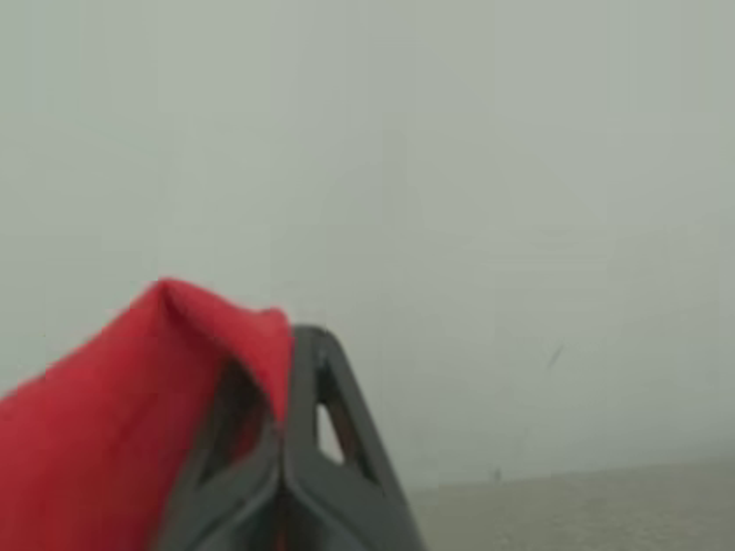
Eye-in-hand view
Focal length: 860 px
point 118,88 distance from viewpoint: 17.2 in.
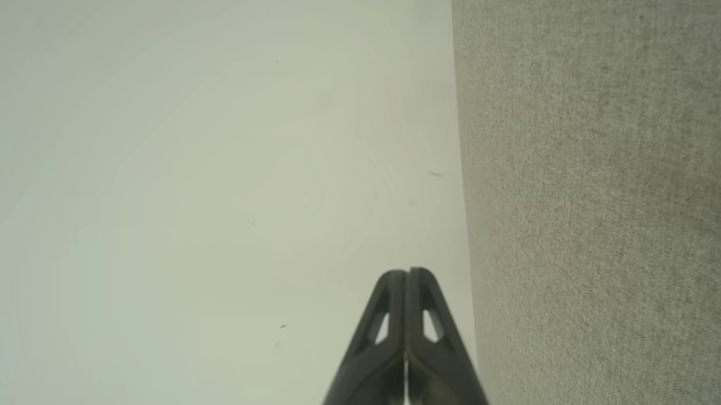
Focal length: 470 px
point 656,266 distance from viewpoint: 5.5 in.
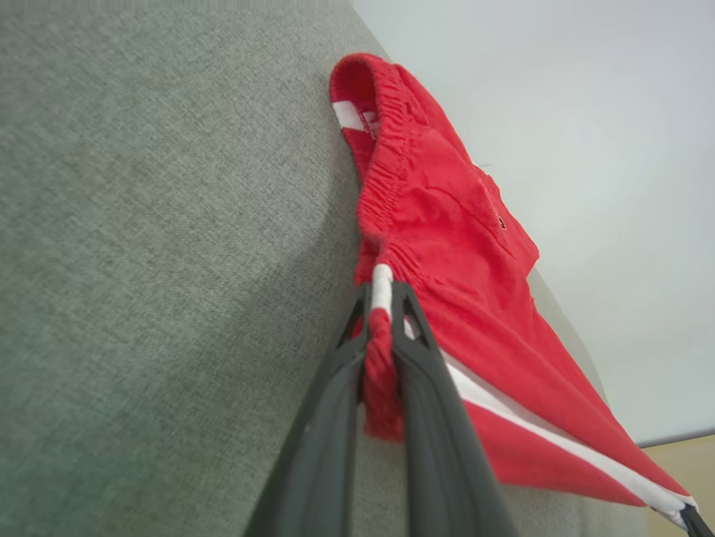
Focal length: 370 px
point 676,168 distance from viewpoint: 23.9 in.
